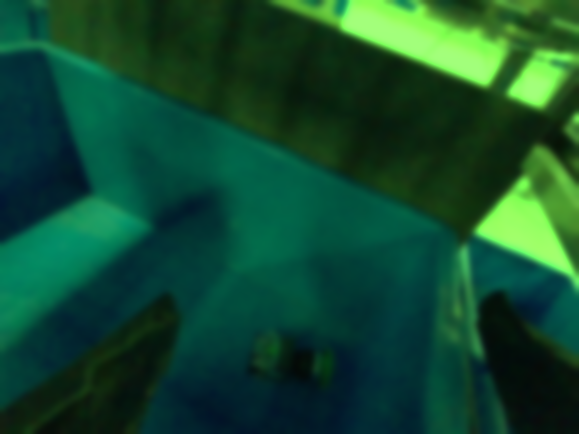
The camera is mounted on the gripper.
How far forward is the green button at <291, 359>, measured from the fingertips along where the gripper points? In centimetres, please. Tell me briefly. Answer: Approximately 14.8 centimetres.
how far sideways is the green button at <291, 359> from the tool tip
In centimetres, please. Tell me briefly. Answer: Around 1.4 centimetres left.
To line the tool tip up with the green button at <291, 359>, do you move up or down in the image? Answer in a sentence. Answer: It's down.
